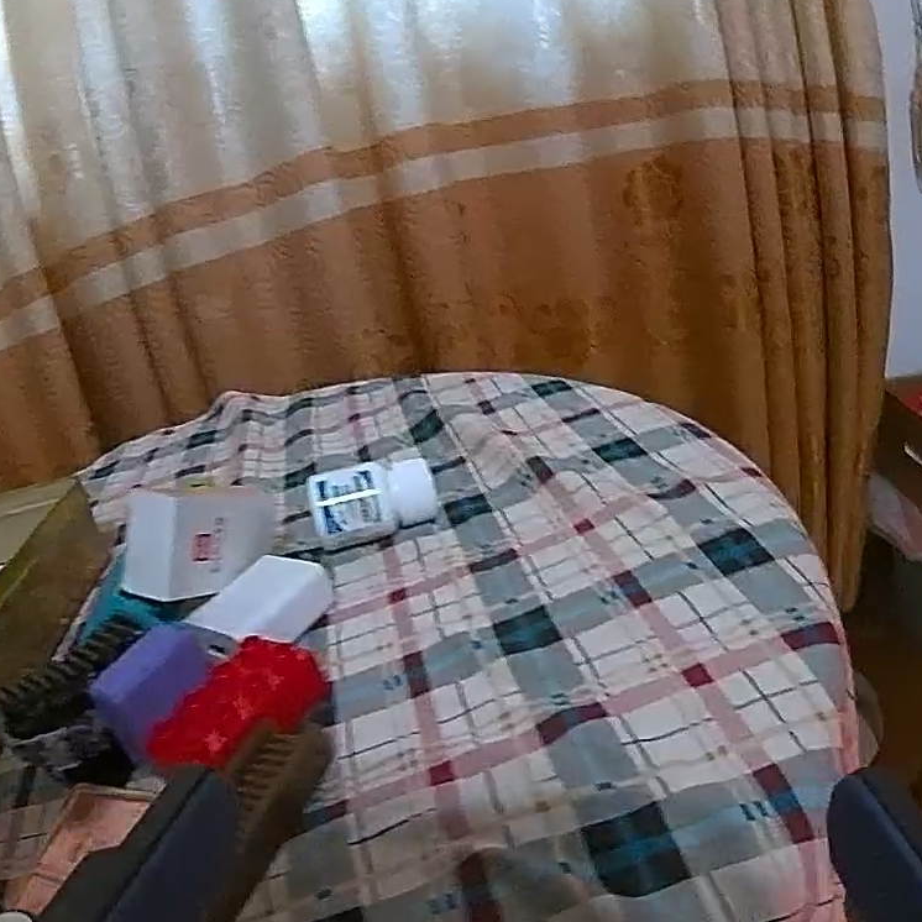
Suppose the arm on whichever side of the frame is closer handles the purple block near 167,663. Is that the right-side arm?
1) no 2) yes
1)
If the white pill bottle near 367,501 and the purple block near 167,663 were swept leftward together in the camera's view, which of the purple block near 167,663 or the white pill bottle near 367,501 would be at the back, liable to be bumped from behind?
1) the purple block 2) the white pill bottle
2)
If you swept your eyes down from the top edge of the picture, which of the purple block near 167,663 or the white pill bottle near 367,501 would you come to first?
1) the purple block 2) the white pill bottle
2)
